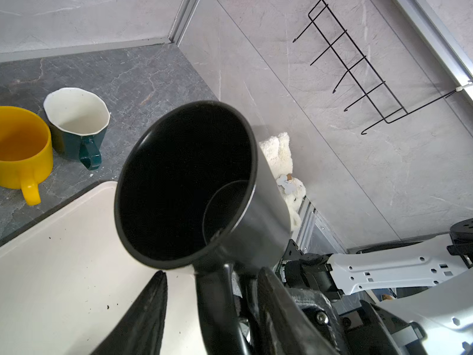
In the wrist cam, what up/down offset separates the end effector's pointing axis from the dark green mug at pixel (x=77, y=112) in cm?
1.3 centimeters up
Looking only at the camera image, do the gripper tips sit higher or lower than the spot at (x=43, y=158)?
lower
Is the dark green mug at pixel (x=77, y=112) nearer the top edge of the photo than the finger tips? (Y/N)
Y
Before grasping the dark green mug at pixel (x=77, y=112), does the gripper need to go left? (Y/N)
Y
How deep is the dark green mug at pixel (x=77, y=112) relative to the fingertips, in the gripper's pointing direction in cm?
about 29.3 centimeters
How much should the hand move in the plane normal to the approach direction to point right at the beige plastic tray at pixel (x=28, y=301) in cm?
25.1 centimeters left and 18.8 centimeters down
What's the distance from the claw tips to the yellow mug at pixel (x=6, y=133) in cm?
about 37.9 centimeters
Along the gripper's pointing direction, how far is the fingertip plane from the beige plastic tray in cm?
about 10.9 centimeters
